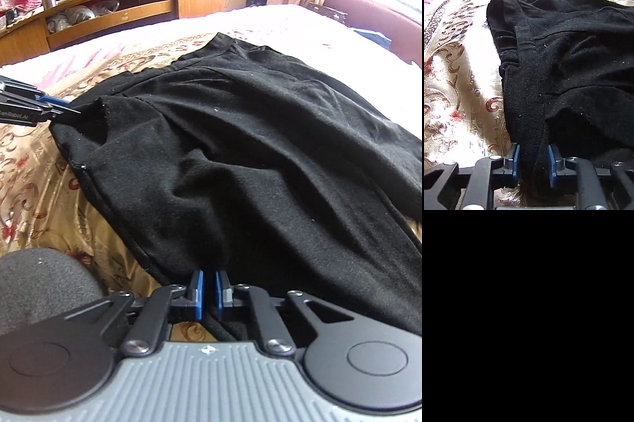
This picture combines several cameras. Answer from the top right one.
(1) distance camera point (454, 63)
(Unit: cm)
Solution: 27.1
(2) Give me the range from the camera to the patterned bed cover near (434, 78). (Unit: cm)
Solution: 25.1
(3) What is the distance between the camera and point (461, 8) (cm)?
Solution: 39.9
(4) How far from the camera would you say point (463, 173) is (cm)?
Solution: 9.3
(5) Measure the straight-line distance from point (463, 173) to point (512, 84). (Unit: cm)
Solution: 11.2
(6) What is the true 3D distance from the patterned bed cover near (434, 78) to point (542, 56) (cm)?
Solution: 14.1
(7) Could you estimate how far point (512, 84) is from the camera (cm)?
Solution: 19.1
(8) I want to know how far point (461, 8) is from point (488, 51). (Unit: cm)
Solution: 19.4
